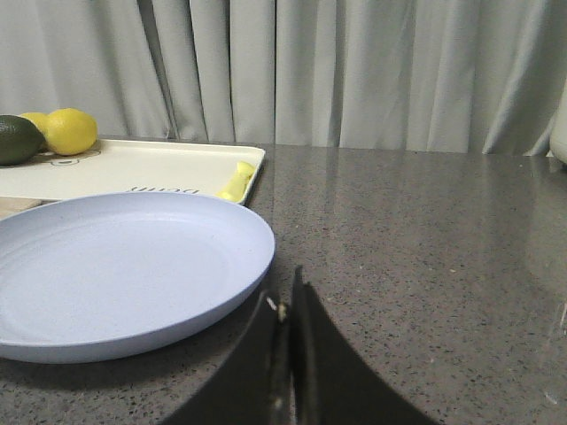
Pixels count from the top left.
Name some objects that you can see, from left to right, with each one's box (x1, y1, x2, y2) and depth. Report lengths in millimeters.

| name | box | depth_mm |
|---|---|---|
| white plate | [0, 192, 275, 363] | 327 |
| grey curtain | [0, 0, 567, 155] | 694 |
| cream tray | [0, 139, 265, 205] | 607 |
| yellow lemon | [19, 112, 48, 135] | 607 |
| yellow lemon | [45, 108, 97, 156] | 609 |
| yellow object | [216, 161, 255, 202] | 479 |

